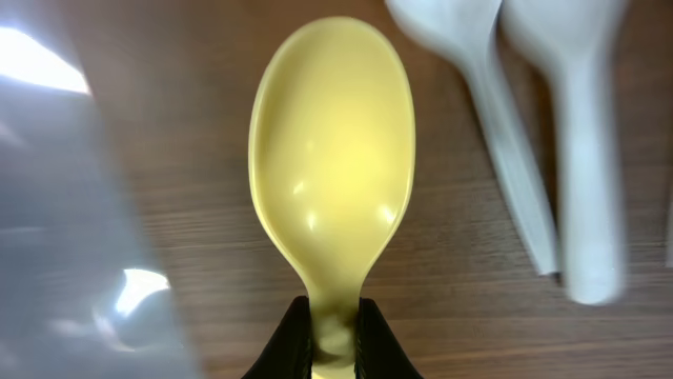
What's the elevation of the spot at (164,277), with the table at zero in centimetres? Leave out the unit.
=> 0.0
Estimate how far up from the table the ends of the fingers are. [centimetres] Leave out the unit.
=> 4.9
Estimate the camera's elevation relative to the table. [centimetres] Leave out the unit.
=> 12.3
